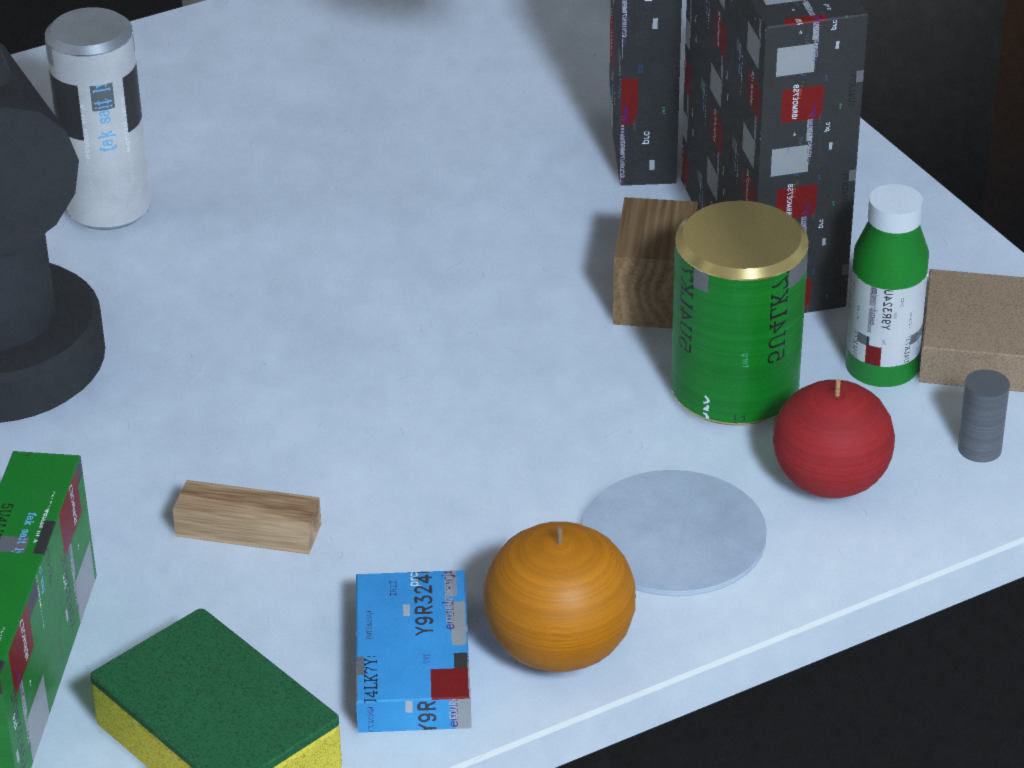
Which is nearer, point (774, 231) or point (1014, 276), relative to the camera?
point (774, 231)

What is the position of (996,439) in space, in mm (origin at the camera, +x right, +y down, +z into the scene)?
(270, 31, 1597)

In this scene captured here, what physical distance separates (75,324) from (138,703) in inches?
12.63

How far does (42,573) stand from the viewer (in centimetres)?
142.4

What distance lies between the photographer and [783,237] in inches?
62.55

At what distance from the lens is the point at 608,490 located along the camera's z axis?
158.3cm

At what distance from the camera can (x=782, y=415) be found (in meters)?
1.566

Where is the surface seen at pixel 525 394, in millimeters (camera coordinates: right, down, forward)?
(8, 6, 1658)

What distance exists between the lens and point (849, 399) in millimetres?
1553

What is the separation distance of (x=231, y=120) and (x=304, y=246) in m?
0.155

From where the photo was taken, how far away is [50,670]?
1451 millimetres

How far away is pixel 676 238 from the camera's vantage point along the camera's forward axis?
1595mm

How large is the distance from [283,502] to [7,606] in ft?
0.677

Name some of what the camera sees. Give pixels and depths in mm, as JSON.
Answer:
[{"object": "block", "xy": [647, 261], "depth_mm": 1679}, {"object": "box", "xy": [779, 119], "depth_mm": 1626}]

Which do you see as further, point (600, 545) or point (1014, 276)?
point (1014, 276)

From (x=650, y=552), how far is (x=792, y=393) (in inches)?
6.01

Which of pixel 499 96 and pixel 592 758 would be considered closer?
pixel 499 96

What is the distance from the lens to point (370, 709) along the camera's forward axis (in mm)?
1432
